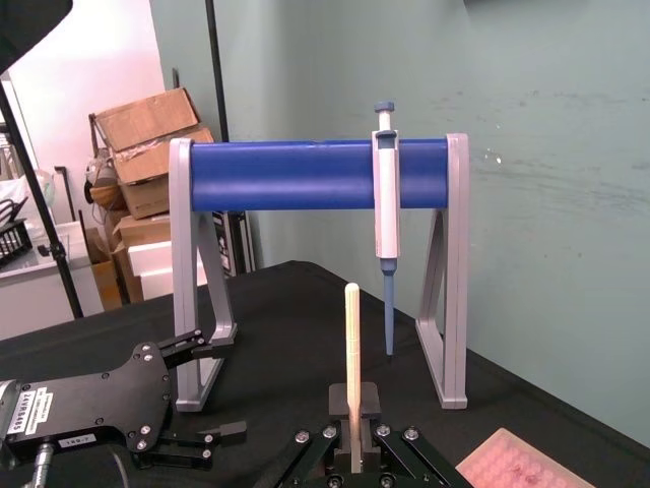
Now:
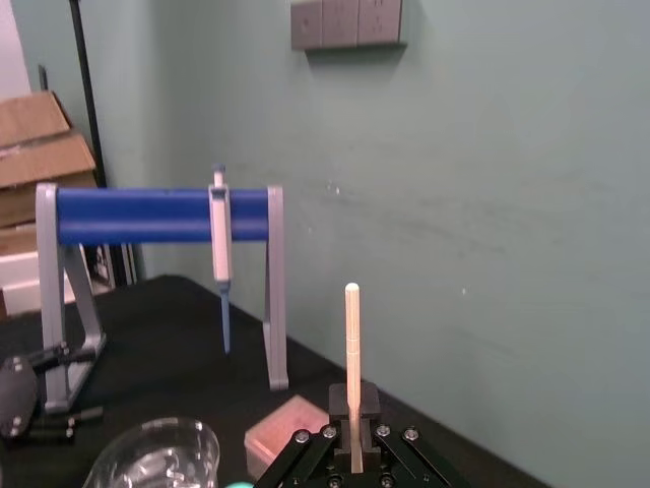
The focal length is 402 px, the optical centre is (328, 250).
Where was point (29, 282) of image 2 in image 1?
[162, 269]
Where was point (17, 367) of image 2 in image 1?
[147, 357]
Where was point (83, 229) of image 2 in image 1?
[219, 191]
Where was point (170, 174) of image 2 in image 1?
hidden
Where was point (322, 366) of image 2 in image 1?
[505, 383]
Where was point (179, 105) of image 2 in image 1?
[303, 83]
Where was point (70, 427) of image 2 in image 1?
[207, 445]
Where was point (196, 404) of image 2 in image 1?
hidden
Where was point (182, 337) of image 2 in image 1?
[319, 331]
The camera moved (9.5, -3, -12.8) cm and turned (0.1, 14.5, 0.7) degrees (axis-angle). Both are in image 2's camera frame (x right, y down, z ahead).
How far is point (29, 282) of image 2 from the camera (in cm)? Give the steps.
Match in image 1: (162, 269)
Lens distortion: small
Without the rotation = (162, 269) rotated by (-0.1, -14.5, -0.7) degrees = (26, 276)
Disparity in y = 276 - 282 = -6 px, too small to triangulate
Depth ≈ 150.6 cm
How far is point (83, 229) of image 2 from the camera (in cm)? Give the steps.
Match in image 1: (219, 191)
Lens distortion: small
Without the rotation = (219, 191) rotated by (-0.1, -14.5, -0.7) degrees = (98, 187)
Disparity in y = 187 - 229 = -42 px
Pixels from centre = 187 - 250 = -63 px
Depth = (focal length * move down - pixels from centre * move ahead) / disparity = (402 * (-3) - (-63) * (-12.8)) / (-42) = (-1206 - 806.4) / (-42) = -2012.4 / (-42) = 47.9 cm
